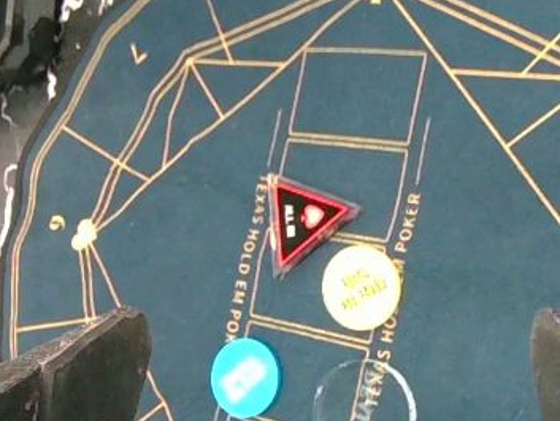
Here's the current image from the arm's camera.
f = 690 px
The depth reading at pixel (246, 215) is 47.6 cm.
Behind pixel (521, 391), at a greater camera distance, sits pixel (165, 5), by 18.6 cm.
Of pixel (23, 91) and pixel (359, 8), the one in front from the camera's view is pixel (359, 8).
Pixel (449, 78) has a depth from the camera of 41.9 cm.
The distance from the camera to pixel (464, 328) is 38.5 cm.
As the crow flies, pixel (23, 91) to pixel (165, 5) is 16.2 cm.
